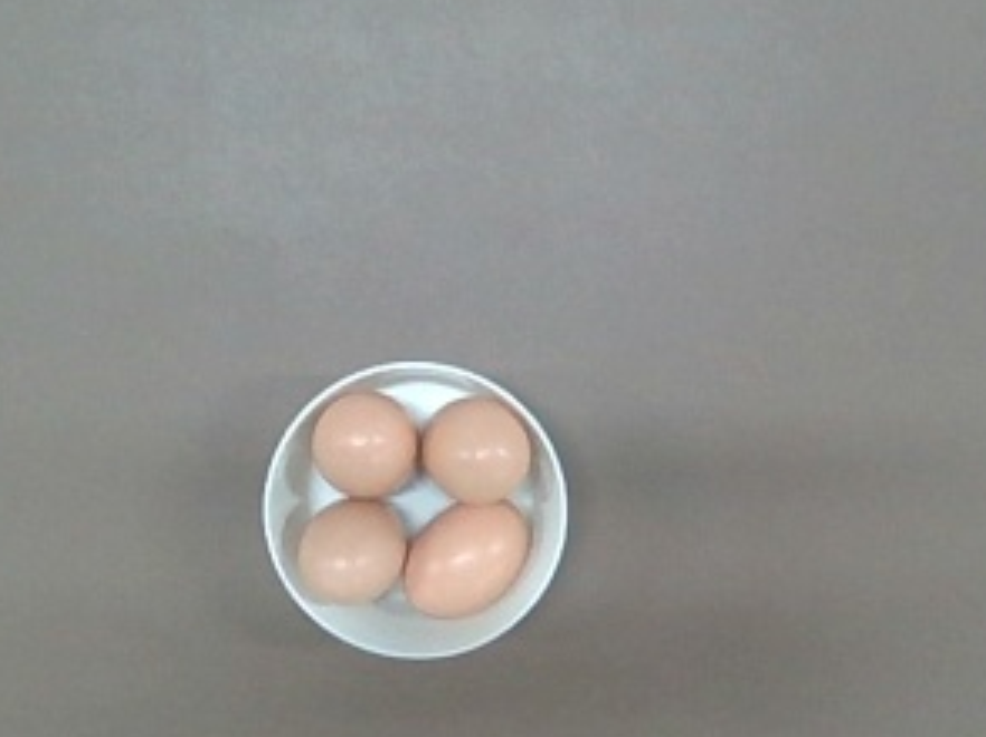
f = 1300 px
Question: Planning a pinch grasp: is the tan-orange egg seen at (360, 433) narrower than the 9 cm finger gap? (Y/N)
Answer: Y

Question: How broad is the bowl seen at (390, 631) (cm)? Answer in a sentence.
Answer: For the bowl seen at (390, 631), the width is 12 cm.

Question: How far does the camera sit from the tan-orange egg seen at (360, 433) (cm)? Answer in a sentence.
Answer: Measured from the camera, the tan-orange egg seen at (360, 433) is 50 cm away.

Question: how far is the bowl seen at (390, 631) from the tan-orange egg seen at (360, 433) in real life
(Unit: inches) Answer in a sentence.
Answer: Measured point to point, the tan-orange egg seen at (360, 433) and the bowl seen at (390, 631) are 3 in apart.

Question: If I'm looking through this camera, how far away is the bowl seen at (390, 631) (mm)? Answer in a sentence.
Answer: The camera is separated from the bowl seen at (390, 631) by 521 mm.

